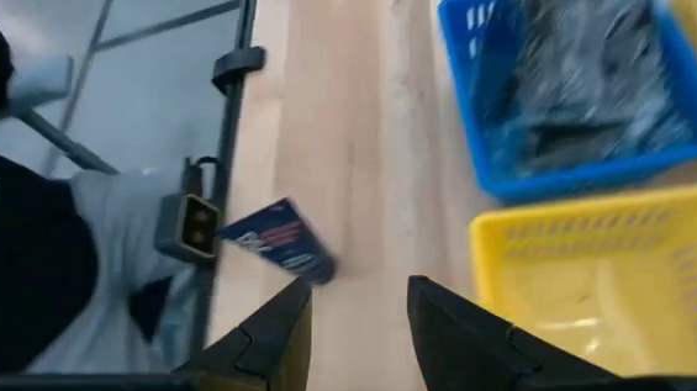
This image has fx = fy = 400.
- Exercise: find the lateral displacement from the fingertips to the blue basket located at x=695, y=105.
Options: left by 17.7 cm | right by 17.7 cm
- right by 17.7 cm
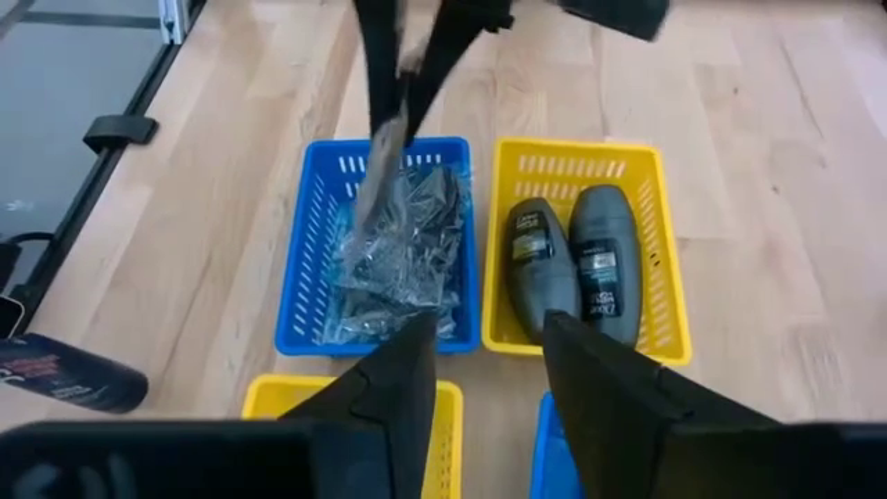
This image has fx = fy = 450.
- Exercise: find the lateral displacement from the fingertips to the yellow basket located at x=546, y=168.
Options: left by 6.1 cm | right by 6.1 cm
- right by 6.1 cm
